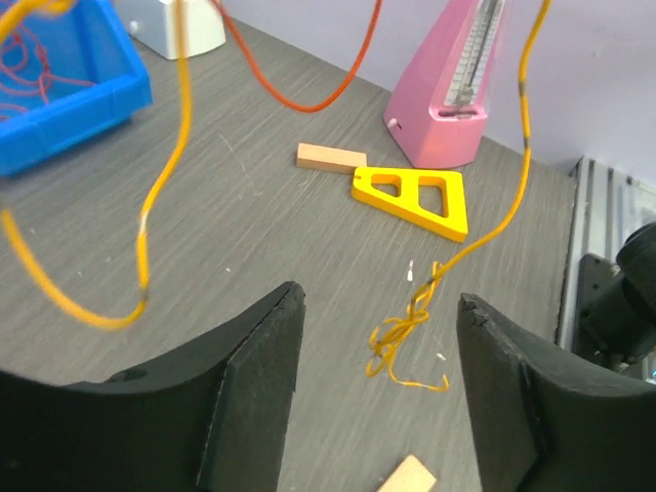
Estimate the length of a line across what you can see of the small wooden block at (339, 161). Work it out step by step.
Actual size ≈ 7.5 cm
Edge pixels: (297, 154), (366, 166)
Size in pixels = √((366 − 297)² + (166 − 154)²) = 70 px
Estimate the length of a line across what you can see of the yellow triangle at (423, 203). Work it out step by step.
Actual size ≈ 11.5 cm
Edge pixels: (359, 200), (464, 206)
Size in pixels = √((464 − 359)² + (206 − 200)²) = 105 px
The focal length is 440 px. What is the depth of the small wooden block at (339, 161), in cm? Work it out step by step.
Distance from the camera = focal length × actual size / size in pixels = 440 × 7.5 / 70 = 47.1 cm
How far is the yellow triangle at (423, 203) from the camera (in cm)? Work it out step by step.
Distance from the camera = focal length × actual size / size in pixels = 440 × 11.5 / 105 = 48.2 cm
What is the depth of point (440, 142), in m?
0.51
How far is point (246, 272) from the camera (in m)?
0.38
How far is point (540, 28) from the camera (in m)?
0.56
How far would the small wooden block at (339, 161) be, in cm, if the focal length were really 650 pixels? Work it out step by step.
Distance from the camera = focal length × actual size / size in pixels = 650 × 7.5 / 70 = 69.6 cm
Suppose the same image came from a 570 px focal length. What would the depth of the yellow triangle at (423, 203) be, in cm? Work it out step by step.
Distance from the camera = focal length × actual size / size in pixels = 570 × 11.5 / 105 = 62.4 cm
